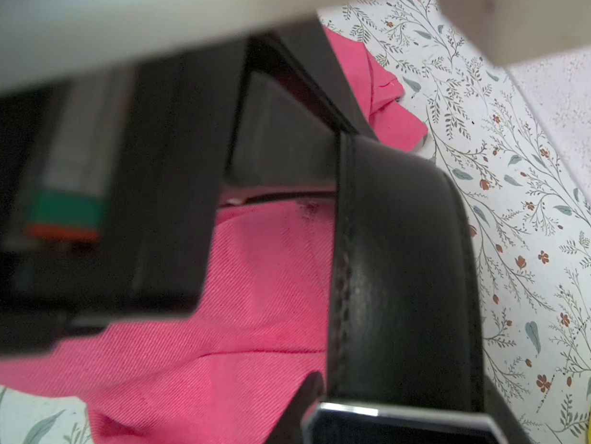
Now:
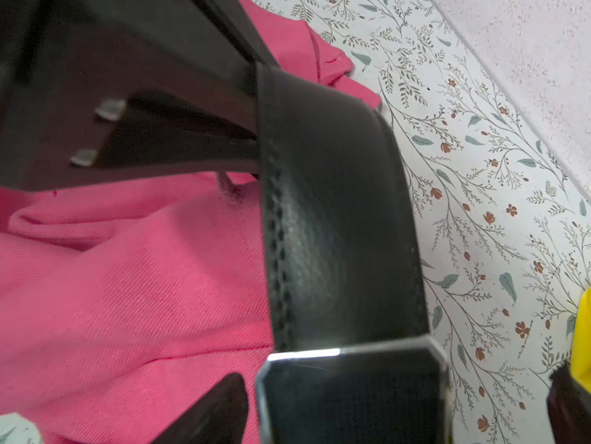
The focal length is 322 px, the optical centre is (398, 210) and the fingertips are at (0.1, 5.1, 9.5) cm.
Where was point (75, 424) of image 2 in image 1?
[123, 408]
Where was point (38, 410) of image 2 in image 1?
[96, 392]
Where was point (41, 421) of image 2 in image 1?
[93, 403]
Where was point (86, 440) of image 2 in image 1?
[130, 425]
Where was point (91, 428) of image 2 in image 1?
[137, 414]
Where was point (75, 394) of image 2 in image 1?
[135, 380]
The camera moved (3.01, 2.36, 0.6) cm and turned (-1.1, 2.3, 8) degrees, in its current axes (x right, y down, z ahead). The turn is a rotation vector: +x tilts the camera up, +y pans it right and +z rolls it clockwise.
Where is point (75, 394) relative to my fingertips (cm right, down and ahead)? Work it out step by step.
Match in image 1: (135, 380)
Lens distortion: small
With the camera's turn undone = (135, 380) rotated by (1.1, -2.3, -8) degrees = (143, 414)
Disparity in x = 143 - 75 = 68 px
Pixels from centre = 143 - 398 = -255 px
Depth = (focal length × move right - pixels from centre × move ahead) / disparity = (322 × 3.01 - (-255) × 0.6) / 68 = (969.22 - (-153)) / 68 = 1122.22 / 68 = 16.5 cm
Right of the camera ≈ -16.6 cm
Down from the camera ≈ 8.8 cm
From the fingertips = (right, down, depth) - fingertips = (-16.6, 8.8, 16.5) - (0.1, 5.1, 9.5) = (-16.7, 3.7, 7.0) cm
Would the fingertips close on that exact spot? no
